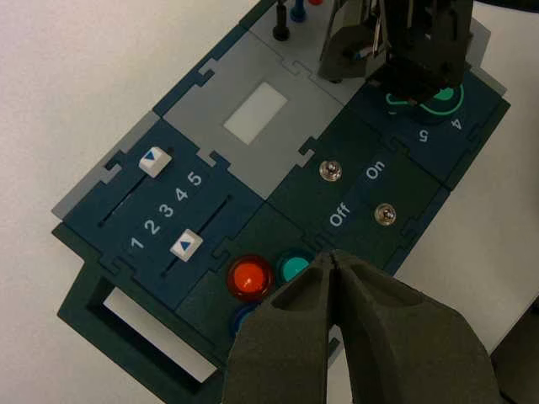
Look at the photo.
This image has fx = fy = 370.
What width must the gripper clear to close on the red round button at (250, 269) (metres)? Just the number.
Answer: 0.031
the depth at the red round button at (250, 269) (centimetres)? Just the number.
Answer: 25.2
